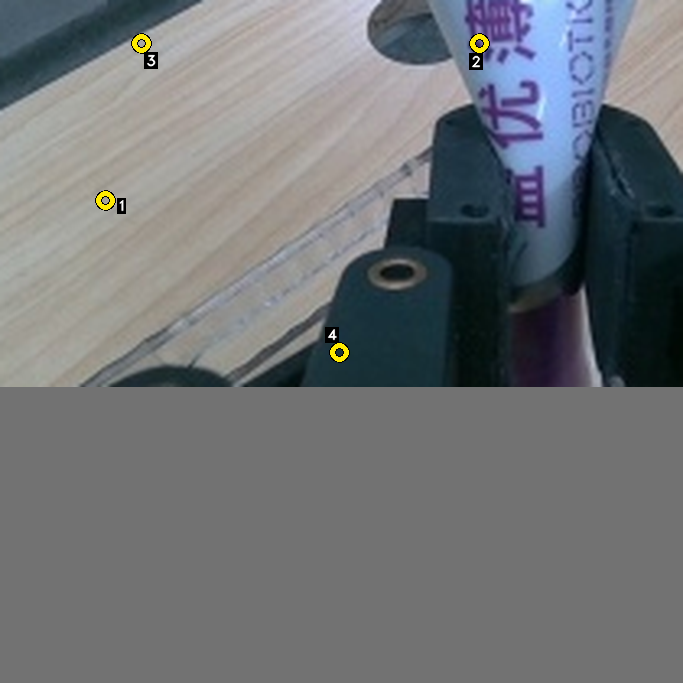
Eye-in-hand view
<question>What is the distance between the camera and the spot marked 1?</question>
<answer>Roughly 27.8 cm</answer>
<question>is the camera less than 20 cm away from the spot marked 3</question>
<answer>No</answer>
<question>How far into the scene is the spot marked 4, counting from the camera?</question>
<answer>Roughly 6.3 cm</answer>
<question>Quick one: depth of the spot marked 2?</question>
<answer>Roughly 8.2 cm</answer>
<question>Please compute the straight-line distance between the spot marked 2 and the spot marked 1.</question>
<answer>Roughly 22.1 cm</answer>
